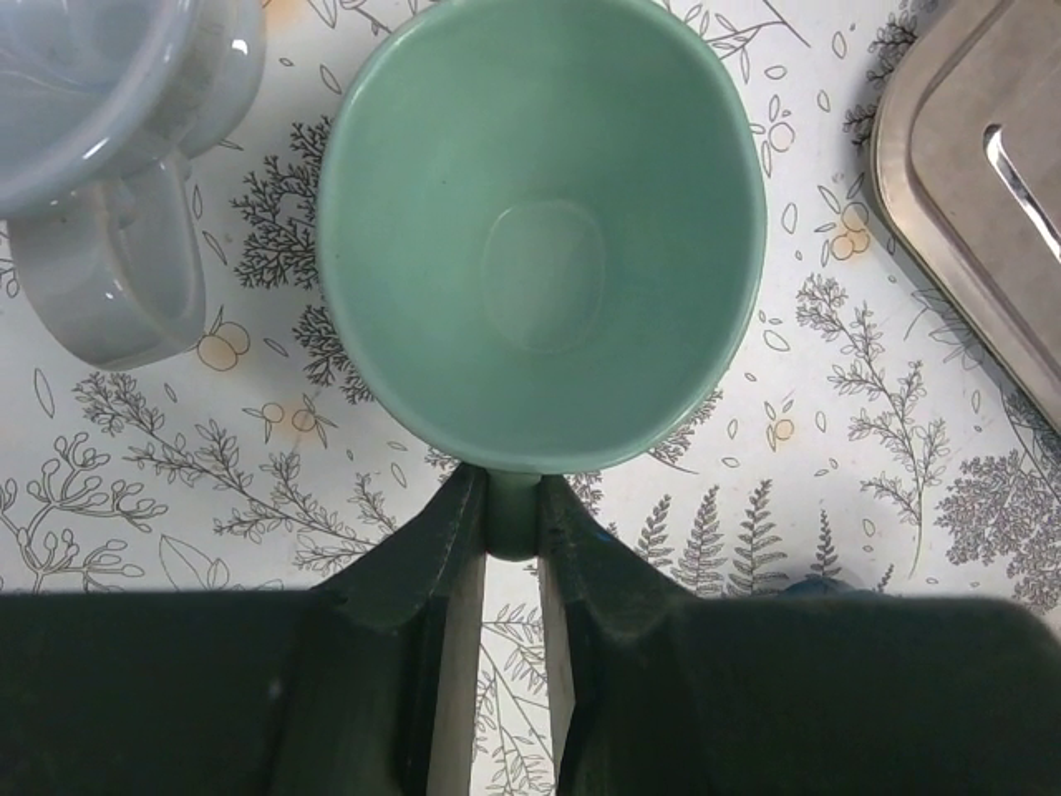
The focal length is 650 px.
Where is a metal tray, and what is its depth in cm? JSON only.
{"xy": [967, 133], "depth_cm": 20.1}
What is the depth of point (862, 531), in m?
0.244
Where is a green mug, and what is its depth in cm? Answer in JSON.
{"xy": [542, 203], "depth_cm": 17.2}
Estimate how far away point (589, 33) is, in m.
0.126
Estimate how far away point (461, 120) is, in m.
0.145
